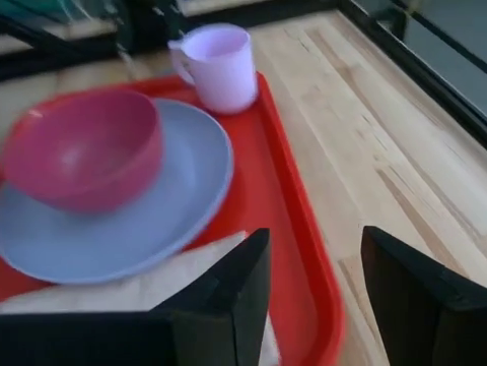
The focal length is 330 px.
Query: How much left-right adjustment before the fingers are lined up with the pale napkin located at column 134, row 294?
Result: 14.8 cm to the left
Query: Is the target, the mug, left or right of where the fingers are?
Result: Left
Query: From where this photo was taken, how far away is the pale napkin?
Result: 29.9 cm
Query: depth of the mug
Result: 44.9 cm
